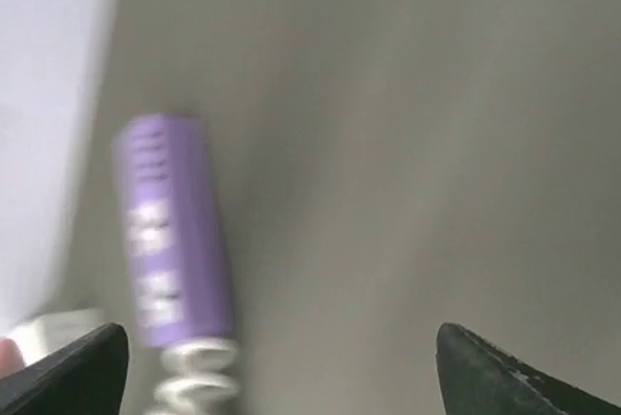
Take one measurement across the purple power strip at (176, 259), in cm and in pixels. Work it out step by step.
True span ≈ 15.4 cm
Opposite edges: (155, 116), (189, 338)
Apparent span = √((189 - 155)² + (338 - 116)²) = 225 px
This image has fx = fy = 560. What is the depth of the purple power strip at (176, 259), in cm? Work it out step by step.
Depth = focal length · true span / apparent span = 560 · 15.4 / 225 = 38.3 cm
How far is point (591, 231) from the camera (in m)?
0.218
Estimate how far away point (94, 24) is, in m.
0.488
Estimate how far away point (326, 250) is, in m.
0.315
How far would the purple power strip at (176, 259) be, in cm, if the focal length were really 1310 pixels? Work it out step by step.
Depth = focal length · true span / apparent span = 1310 · 15.4 / 225 = 89.7 cm
